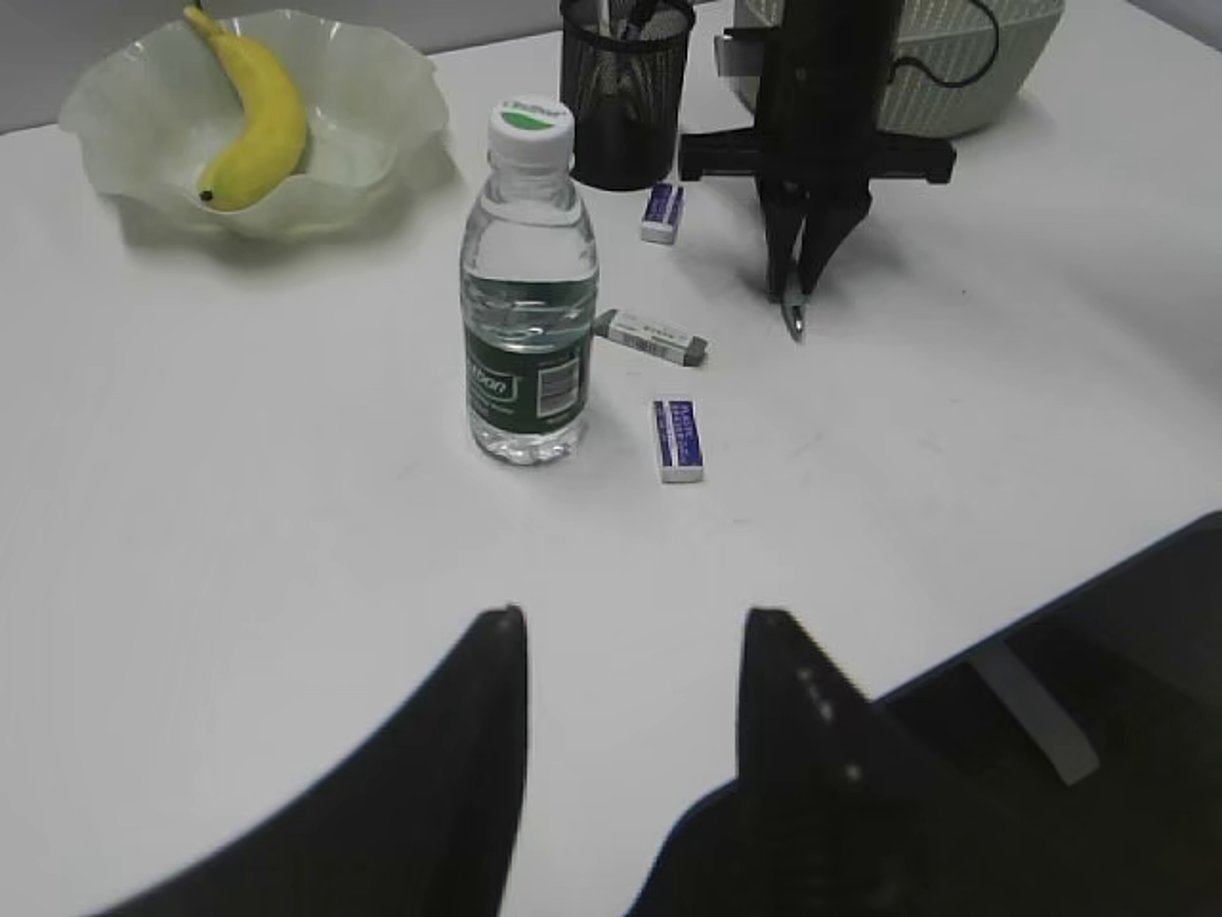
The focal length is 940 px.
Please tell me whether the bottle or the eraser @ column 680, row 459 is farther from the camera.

the eraser

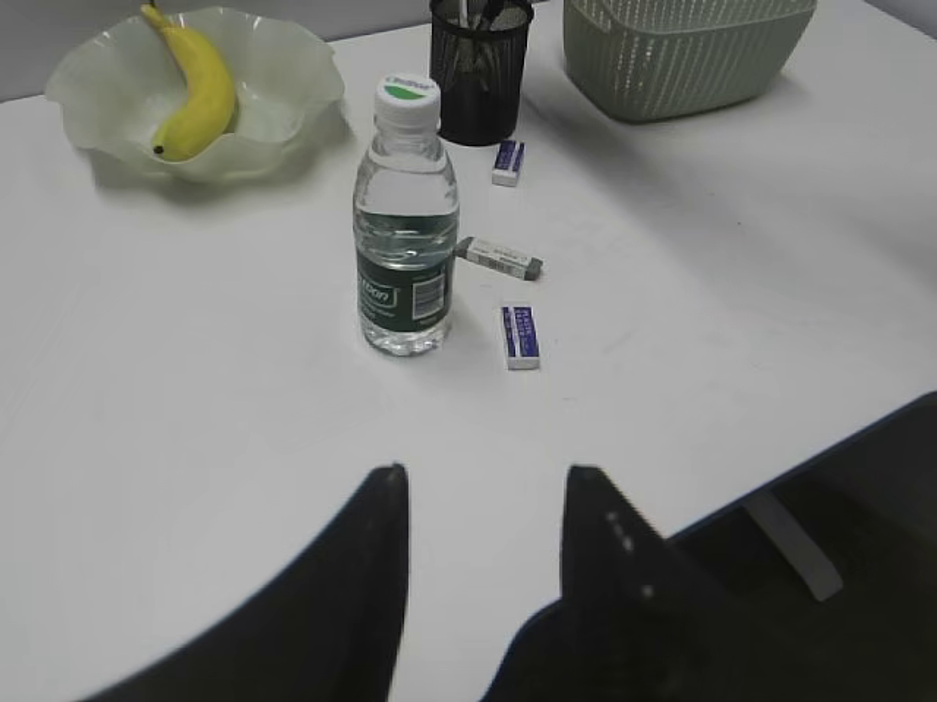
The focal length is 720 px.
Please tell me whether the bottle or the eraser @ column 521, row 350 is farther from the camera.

the eraser

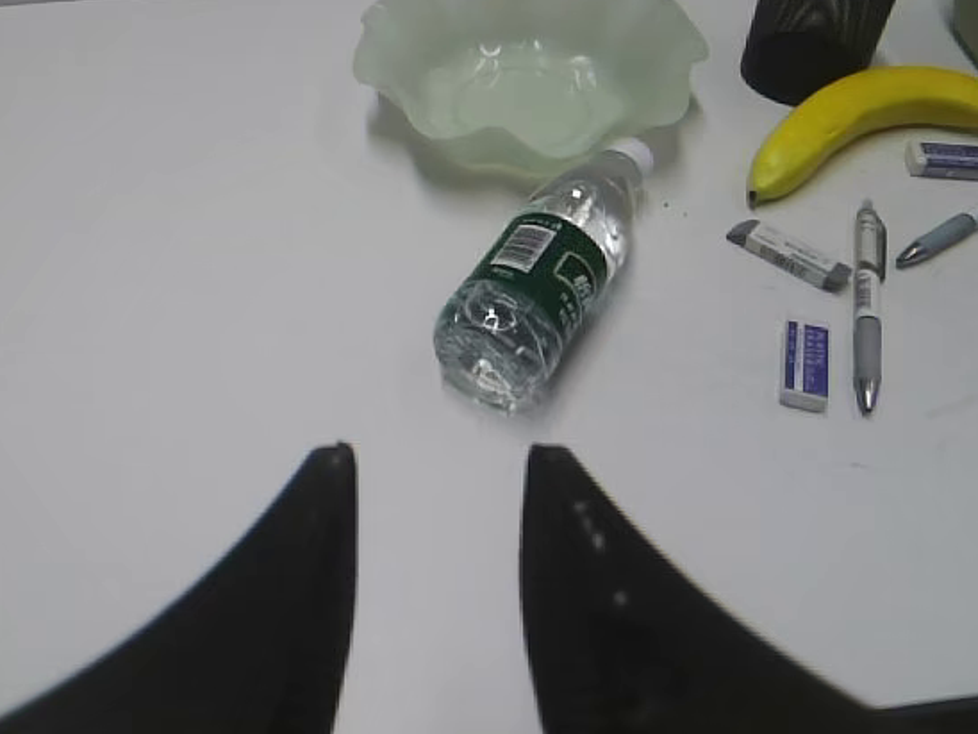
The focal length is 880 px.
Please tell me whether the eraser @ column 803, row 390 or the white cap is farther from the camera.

the white cap

